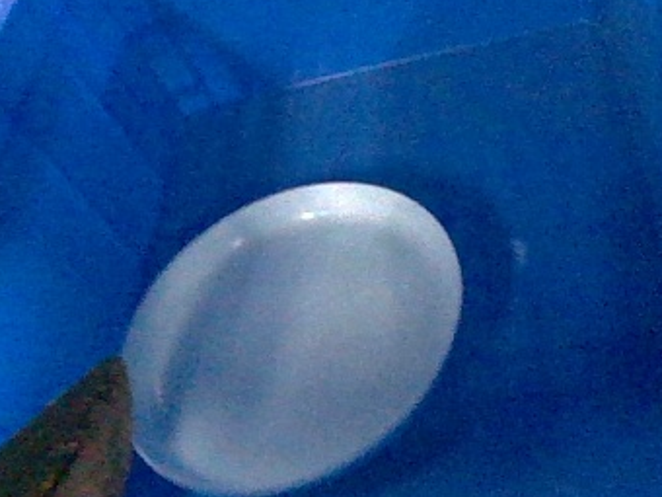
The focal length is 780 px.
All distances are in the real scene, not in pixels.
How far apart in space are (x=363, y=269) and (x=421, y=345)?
0.200 feet

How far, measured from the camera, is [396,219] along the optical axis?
0.43 metres

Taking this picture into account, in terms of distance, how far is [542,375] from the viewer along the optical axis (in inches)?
14.24

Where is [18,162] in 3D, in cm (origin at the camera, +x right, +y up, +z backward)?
(-15.4, 4.3, -38.5)

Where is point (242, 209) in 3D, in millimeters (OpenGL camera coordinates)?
(-51, 23, -454)

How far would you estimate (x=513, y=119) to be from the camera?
1.495 feet

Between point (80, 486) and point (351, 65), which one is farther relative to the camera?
point (351, 65)

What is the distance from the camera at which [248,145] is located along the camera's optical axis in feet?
1.71

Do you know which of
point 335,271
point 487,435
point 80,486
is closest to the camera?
point 80,486

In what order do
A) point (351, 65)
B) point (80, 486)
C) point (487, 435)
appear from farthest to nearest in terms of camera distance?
point (351, 65) → point (487, 435) → point (80, 486)

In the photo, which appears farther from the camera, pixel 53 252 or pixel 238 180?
pixel 238 180

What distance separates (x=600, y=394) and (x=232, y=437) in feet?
0.58

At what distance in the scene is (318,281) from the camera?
1.417 ft

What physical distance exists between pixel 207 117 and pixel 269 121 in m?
0.05

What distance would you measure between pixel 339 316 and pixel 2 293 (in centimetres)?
16.5

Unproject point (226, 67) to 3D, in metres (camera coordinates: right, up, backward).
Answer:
(-0.070, 0.123, -0.525)

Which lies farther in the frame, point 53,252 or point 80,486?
point 53,252

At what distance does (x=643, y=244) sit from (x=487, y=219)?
82mm

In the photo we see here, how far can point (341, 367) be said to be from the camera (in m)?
0.40

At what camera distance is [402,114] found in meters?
0.49

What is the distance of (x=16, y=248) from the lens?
375 millimetres

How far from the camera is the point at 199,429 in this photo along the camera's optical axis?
0.40 metres
